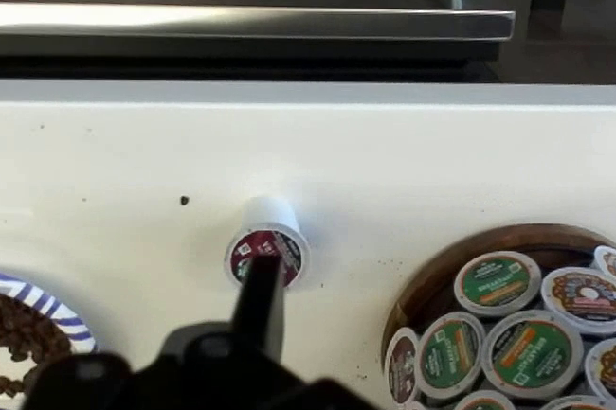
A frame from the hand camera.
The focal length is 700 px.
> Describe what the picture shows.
A dark gripper reaches over a white surface toward a single coffee pod, with a round wooden tray of more pods on the right and a striped-rim plate of brown pieces on the left.
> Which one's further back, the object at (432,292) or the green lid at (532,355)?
The object at (432,292)
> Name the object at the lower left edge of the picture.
plate of small brown pieces
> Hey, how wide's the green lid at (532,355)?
Around 49 millimetres
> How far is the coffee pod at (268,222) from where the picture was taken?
Around 381 millimetres
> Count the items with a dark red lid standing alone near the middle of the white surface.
There is one.
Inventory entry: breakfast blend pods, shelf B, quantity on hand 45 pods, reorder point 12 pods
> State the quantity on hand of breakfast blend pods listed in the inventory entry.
45 pods
